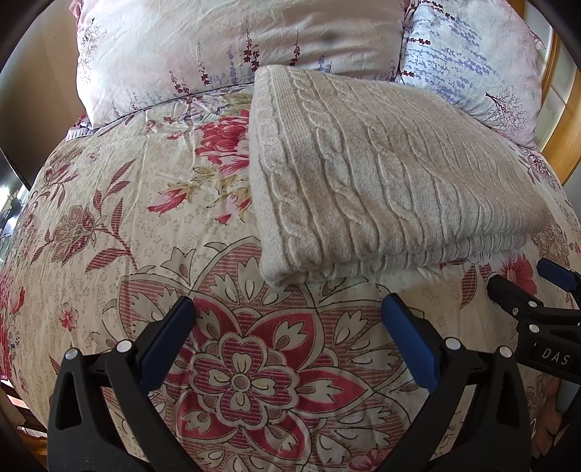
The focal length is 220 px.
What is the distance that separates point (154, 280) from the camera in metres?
0.117

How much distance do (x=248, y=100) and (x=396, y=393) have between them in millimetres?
294

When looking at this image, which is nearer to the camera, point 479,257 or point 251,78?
point 479,257

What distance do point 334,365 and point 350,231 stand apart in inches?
2.50

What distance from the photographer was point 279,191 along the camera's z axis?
0.105 meters

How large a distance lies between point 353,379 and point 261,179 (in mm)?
109

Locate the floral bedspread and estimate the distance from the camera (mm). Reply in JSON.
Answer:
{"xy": [145, 235], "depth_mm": 134}

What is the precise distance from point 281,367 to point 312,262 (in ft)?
0.175

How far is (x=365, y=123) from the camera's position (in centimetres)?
10.9

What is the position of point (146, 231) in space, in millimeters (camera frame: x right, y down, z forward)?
(-102, -4, 136)

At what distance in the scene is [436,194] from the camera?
9.4cm

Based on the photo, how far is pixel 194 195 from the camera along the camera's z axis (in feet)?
0.486

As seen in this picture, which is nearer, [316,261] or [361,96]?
[316,261]

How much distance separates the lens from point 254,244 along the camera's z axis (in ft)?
0.421

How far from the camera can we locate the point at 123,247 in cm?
12.9

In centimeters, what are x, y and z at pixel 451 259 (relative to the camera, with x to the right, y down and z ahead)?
(10.3, 1.4, 11.4)

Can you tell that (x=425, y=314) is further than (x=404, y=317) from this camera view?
Yes

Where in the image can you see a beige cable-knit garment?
(381, 181)

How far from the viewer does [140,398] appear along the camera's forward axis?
0.039 m
